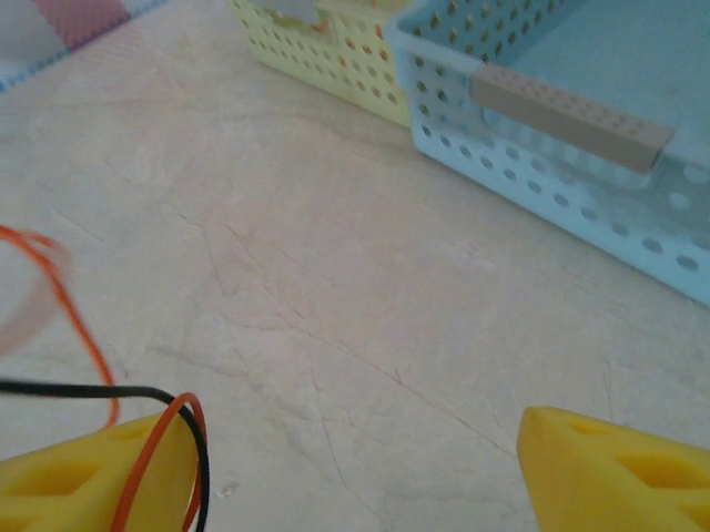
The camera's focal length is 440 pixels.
Input: How far is the surface at (701, 399) from me, looking through this camera? I need it in centimeters.
Output: 18
Input: From this vantage point, how far off is the surface at (495, 319)? I need it in centimeters.
Output: 21
Input: please estimate depth for the blue basket located at (555, 144)
I need it in centimeters.
Output: 19
Input: Is it the surface at (97, 164) or the surface at (477, 245) that's closer to the camera?
Output: surface at (477, 245)
Input: Looking from the camera, how much further away is the surface at (172, 200) than the surface at (639, 122)? I need it in centimeters.
Output: 16
Input: Depth to the surface at (121, 263), please. I need it in centimeters.
Output: 28
